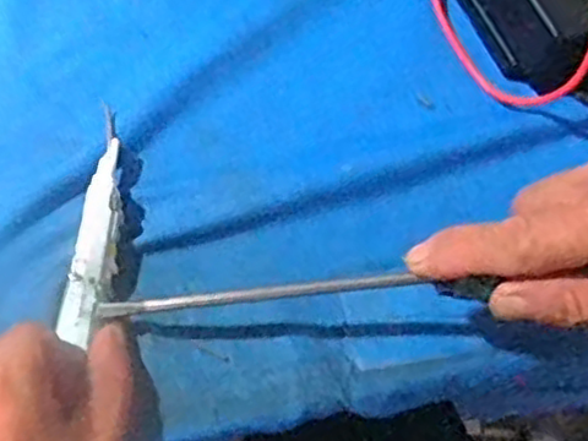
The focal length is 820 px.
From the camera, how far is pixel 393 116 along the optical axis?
0.420 meters

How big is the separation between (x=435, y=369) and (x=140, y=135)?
16.9cm

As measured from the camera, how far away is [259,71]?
0.415 metres

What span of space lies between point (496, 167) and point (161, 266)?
6.60 inches

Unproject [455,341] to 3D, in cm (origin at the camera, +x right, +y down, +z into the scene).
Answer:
(6.8, 5.2, 38.0)

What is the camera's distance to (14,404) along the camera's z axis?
0.283 metres

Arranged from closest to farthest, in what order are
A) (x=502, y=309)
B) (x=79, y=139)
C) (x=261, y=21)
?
(x=502, y=309), (x=79, y=139), (x=261, y=21)

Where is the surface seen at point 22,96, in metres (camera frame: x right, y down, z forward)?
(-0.134, -0.062, 0.389)

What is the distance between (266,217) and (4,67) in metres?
0.151

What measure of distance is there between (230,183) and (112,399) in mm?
119

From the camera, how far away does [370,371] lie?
374 mm

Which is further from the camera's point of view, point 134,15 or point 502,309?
point 134,15

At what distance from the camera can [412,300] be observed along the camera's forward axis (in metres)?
0.384

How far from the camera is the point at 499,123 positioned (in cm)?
42.3

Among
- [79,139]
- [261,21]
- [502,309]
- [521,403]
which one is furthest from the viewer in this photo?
[521,403]

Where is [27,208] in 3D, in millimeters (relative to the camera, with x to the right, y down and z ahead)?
(-125, -5, 373)

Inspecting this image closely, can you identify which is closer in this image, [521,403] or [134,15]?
[134,15]

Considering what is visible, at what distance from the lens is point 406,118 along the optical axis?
1.381ft

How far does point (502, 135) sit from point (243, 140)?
0.125 m

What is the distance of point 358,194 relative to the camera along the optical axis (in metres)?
0.404

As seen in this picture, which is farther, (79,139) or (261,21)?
(261,21)

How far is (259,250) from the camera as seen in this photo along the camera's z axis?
38.9 centimetres
